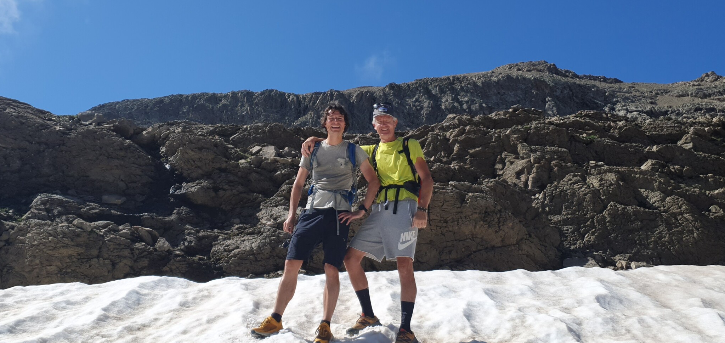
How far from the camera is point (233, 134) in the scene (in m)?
15.6

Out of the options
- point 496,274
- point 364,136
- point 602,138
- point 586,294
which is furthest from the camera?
point 364,136

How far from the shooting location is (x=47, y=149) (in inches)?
496

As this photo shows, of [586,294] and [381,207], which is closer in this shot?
[381,207]

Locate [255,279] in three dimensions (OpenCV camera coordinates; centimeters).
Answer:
(-134, 135, 696)

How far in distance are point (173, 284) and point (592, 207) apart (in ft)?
26.0

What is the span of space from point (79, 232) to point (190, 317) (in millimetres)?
5644

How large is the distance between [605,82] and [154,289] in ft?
230

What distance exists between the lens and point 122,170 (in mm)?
12480

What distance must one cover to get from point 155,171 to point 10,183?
117 inches

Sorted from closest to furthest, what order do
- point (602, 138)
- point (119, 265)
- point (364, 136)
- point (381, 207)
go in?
1. point (381, 207)
2. point (119, 265)
3. point (602, 138)
4. point (364, 136)

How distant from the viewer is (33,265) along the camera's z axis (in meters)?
9.25

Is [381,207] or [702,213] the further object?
[702,213]

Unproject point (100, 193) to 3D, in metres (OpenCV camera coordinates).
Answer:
(-5.69, 0.47, 11.97)

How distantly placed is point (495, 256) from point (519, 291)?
355 centimetres

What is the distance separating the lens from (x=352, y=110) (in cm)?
5338

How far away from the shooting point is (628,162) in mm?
12819

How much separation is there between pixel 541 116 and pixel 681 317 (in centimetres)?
1115

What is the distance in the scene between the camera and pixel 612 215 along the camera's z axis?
1057 cm

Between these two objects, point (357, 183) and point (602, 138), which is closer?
point (357, 183)

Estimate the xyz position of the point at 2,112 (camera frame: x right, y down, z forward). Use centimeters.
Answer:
(-860, -141, 1306)

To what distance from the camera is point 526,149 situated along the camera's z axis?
12.6m

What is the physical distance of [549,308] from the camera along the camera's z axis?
560cm
